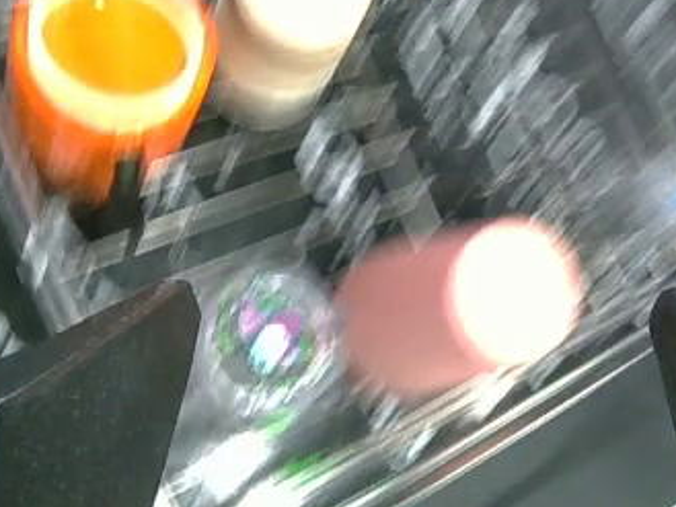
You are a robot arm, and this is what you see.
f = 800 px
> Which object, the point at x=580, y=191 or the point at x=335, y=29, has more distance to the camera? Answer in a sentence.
The point at x=580, y=191 is farther.
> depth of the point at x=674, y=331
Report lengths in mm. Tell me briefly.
135mm from the camera.
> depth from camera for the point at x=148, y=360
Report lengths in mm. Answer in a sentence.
The point at x=148, y=360 sits about 131mm away.
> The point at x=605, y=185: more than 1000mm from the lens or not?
No.
